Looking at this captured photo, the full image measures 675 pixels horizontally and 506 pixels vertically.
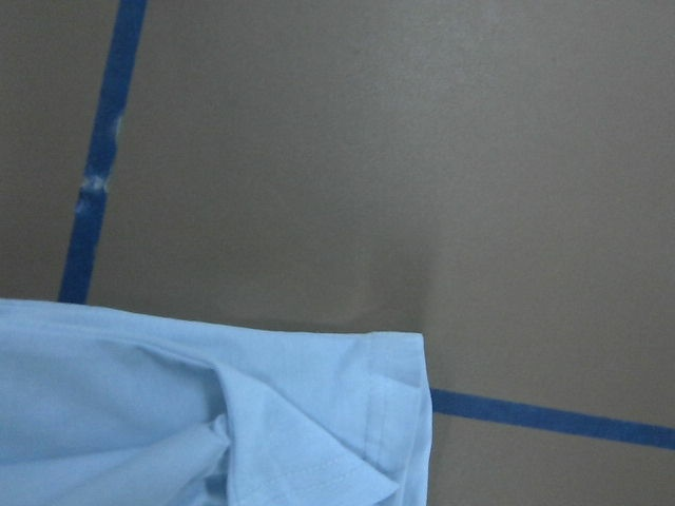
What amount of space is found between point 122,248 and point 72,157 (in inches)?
1.52

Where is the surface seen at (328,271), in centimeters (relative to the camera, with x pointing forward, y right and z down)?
(19.7, -0.4, 0.8)

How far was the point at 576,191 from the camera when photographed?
0.217 m

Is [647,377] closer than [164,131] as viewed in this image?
No

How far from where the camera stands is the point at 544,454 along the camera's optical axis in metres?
0.209

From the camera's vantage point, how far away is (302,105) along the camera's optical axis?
199mm

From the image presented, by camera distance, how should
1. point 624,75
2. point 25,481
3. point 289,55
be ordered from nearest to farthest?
point 25,481
point 289,55
point 624,75

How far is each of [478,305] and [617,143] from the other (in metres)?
0.100

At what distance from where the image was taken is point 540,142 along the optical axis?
0.705 ft

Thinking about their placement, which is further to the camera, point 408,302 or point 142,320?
point 408,302

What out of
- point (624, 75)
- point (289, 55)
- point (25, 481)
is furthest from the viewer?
point (624, 75)

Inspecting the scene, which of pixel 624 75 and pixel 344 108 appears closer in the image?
pixel 344 108

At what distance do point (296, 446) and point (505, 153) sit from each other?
148 mm

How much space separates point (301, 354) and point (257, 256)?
42mm

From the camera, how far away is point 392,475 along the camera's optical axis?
0.613 feet

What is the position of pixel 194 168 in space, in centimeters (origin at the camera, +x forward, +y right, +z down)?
(19.0, -5.6, -3.2)

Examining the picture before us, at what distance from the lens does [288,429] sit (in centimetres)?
17.9

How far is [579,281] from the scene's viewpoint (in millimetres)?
215

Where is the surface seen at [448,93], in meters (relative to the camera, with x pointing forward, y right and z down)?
(0.209, 0.047, -0.068)

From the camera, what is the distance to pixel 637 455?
21.7cm

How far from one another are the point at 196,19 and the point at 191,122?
42 mm

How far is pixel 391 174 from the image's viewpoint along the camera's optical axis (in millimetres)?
203

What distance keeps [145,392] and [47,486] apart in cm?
4.3
